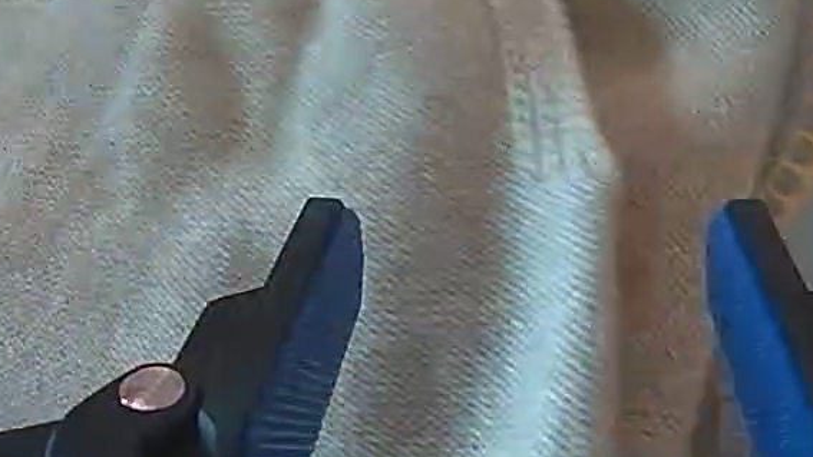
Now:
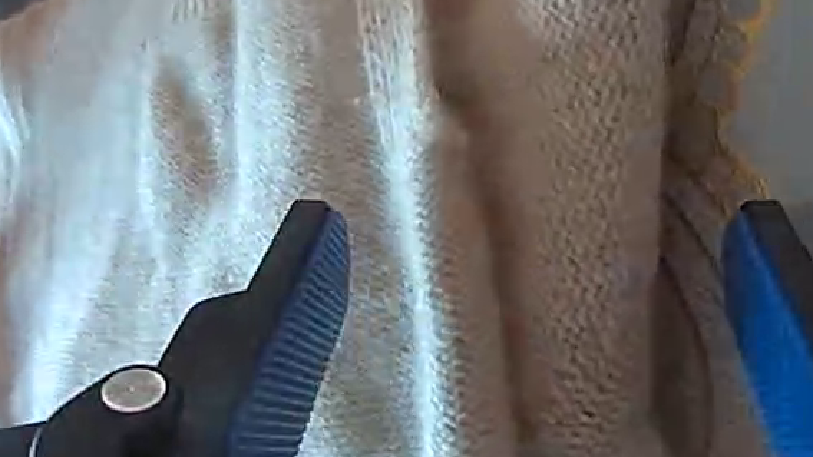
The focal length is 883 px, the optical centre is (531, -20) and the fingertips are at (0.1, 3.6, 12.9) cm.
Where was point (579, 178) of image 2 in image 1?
[701, 245]
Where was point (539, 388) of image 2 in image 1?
[636, 403]
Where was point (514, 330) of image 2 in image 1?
[625, 353]
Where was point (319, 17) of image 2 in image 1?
[446, 39]
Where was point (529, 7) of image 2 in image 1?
[677, 105]
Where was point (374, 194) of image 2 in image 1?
[497, 214]
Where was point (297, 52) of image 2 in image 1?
[432, 59]
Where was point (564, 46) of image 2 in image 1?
[711, 145]
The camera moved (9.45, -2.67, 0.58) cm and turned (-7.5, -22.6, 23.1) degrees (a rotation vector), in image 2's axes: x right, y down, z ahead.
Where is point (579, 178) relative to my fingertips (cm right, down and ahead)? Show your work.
Match in image 1: (701, 245)
Lens distortion: small
Without the rotation = (701, 245) rotated by (7.5, 22.6, -23.1) degrees = (1185, -15)
Shift in x = 1185 - 579 = 606 px
Pixels from centre = 1185 - 531 = 654 px
Depth = (focal length * move right - pixels from centre * move ahead) / shift = (883 * 9.45 - 654 * 0.58) / 606 = (8344.35 - 379.32) / 606 = 7965.03 / 606 = 13.1 cm
Right of the camera = (x - centre x) * depth / focal length = (579 - 531) * 13.1 / 883 = 0.7 cm
Down from the camera = (y - centre y) * depth / focal length = (178 - (-20)) * 13.1 / 883 = 2.9 cm
Offset = (right, down, depth) - fingertips = (0.7, 2.9, 13.1) - (0.1, 3.6, 12.9) = (0.6, -0.7, 0.2) cm
If I closed now, would that point be between the fingertips? yes
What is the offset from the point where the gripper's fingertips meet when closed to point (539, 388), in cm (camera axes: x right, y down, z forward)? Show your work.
Match in image 1: (636, 403)
Lens distortion: significant, but it mostly cancels in the depth
Without the rotation = (636, 403) rotated by (7.5, 22.6, -23.1) degrees = (1168, 172)
Shift in x = 1168 - 539 = 629 px
Pixels from centre = 1168 - 531 = 637 px
Depth = (focal length * move right - pixels from centre * move ahead) / shift = (883 * 9.45 - 637 * 0.58) / 629 = (8344.35 - 369.46) / 629 = 7974.89 / 629 = 12.7 cm
Right of the camera ≈ 0.1 cm
Down from the camera ≈ 6.4 cm
Offset = (right, down, depth) - fingertips = (0.1, 6.4, 12.7) - (0.1, 3.6, 12.9) = (0.0, 2.8, -0.2) cm
If I closed now, would that point be between the fingertips? no
